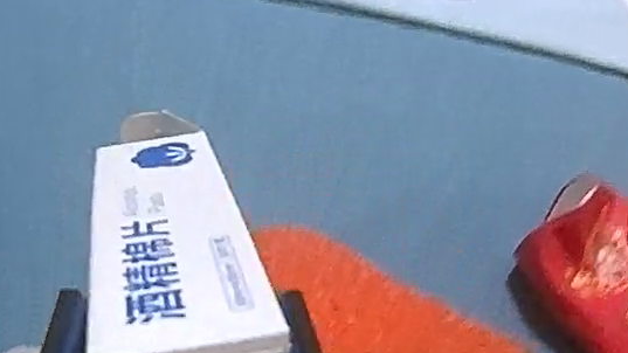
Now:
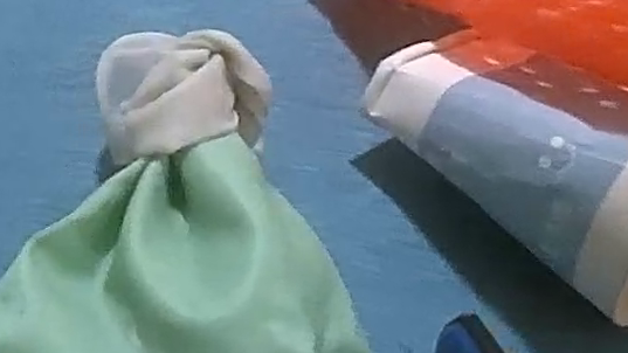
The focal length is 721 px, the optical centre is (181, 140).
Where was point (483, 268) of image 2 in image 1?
out of view
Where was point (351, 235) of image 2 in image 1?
out of view
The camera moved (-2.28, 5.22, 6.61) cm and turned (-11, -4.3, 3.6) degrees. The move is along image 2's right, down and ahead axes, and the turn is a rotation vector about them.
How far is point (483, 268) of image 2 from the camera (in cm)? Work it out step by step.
Same point in image 1: out of view, so can't triangulate
Depth ≈ 15.2 cm
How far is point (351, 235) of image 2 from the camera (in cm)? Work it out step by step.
Same point in image 1: out of view, so can't triangulate
Depth ≈ 16.0 cm
